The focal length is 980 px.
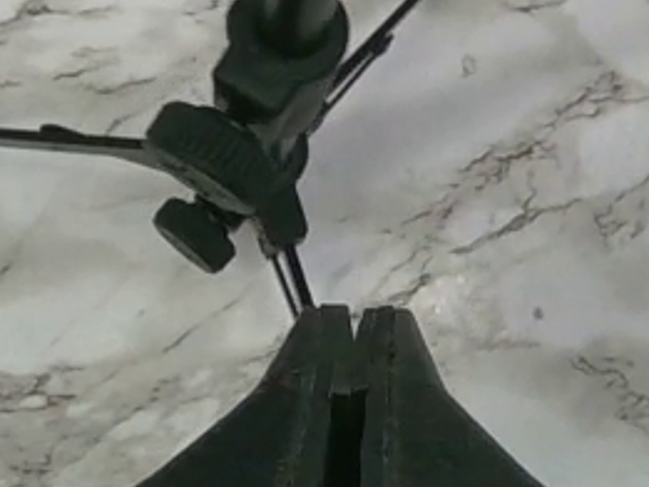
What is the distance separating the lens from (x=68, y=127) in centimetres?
30.2

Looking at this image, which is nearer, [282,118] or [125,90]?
[282,118]

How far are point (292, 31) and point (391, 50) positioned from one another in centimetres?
18.2

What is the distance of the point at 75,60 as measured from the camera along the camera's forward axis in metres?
0.305

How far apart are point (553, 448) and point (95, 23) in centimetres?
19.6

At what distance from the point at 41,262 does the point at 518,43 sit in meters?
0.168

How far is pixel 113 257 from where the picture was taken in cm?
29.9

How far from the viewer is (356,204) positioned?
31.0 cm

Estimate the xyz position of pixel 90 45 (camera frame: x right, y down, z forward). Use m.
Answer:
(-0.072, -0.061, 0.306)

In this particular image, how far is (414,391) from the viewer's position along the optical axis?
10.5 centimetres

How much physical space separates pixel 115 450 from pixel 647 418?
0.547 feet

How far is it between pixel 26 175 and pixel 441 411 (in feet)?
0.745

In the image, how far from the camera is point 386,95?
316 mm

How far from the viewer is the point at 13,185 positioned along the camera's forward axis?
29.8cm

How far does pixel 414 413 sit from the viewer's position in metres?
0.098

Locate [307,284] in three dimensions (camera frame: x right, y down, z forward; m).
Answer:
(-0.005, 0.012, 0.305)

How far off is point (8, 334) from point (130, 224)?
0.047 metres

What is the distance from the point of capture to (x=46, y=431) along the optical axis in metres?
0.290

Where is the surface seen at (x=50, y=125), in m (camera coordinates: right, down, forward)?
(-0.082, -0.036, 0.301)
